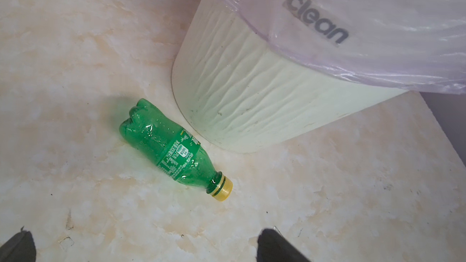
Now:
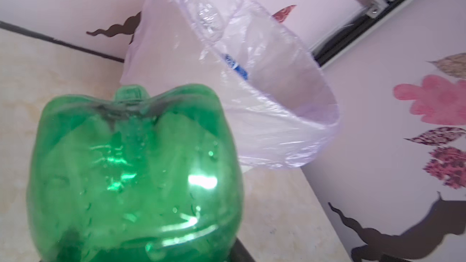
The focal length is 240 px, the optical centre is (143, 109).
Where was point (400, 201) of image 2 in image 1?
out of view
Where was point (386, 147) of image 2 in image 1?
out of view
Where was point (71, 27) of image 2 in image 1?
out of view
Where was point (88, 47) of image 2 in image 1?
out of view
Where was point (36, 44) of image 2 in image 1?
out of view
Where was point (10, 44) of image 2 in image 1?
out of view
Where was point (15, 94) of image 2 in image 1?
[82, 26]
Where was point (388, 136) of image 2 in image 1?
out of view
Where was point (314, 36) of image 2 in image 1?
out of view
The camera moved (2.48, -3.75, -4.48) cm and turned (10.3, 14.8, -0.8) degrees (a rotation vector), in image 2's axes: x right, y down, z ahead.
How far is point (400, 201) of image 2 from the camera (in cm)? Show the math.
In image 1: out of view, so can't triangulate
Depth by eye: about 60.8 cm
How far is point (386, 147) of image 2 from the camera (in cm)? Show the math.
In image 1: out of view, so can't triangulate
Depth by eye: about 64.5 cm
